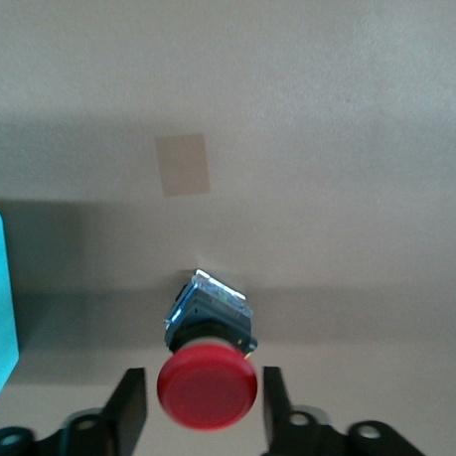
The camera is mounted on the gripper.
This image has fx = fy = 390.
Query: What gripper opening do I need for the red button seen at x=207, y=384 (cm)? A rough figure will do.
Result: Around 4 cm
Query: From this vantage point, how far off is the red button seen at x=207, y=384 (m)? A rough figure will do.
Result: Around 0.14 m
